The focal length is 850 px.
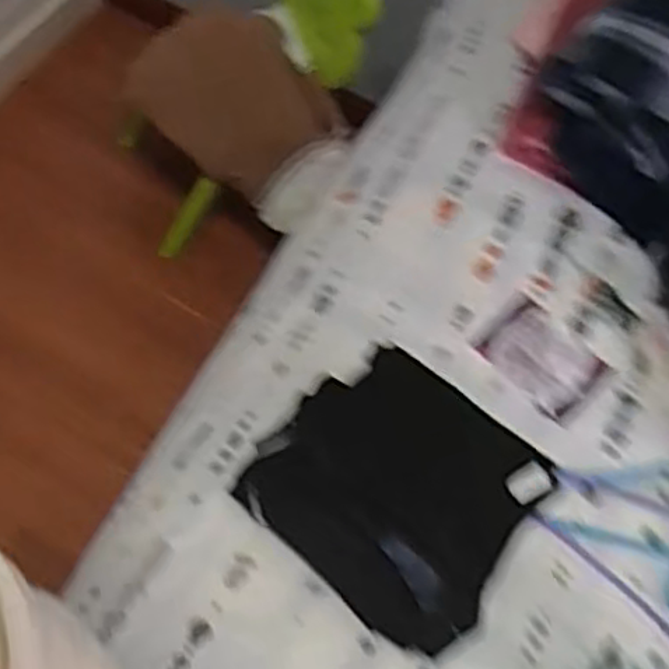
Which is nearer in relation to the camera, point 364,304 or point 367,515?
point 367,515

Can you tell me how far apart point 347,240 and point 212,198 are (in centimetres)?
57.6

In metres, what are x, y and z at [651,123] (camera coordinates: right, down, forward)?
(0.300, -0.206, 0.874)

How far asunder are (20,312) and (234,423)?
76.0 centimetres

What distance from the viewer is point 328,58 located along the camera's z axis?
1353 mm

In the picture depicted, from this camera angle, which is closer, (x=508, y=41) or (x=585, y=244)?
(x=585, y=244)

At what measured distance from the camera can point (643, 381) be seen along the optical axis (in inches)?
34.81

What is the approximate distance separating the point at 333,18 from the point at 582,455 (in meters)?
0.79

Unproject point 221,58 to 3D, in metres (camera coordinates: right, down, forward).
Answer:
(-0.190, -0.463, 1.393)

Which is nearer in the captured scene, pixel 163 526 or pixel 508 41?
pixel 163 526

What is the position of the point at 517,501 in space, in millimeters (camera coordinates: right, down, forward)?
(135, 126, 685)

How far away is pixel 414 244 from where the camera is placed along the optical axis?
2.983 ft

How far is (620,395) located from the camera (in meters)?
0.87

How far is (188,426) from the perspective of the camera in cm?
82.6

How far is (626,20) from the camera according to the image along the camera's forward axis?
88.7 cm

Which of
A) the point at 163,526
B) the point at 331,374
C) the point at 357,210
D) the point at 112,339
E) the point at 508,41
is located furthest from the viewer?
the point at 112,339

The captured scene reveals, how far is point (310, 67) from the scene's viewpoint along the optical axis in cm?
137.3

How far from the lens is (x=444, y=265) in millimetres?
899

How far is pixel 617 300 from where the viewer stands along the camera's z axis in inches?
36.44

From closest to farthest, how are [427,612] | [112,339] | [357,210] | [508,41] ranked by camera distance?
[427,612]
[357,210]
[508,41]
[112,339]

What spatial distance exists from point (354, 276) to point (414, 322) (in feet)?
0.26

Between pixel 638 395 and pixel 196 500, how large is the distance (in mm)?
439

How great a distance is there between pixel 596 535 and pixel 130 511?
412mm
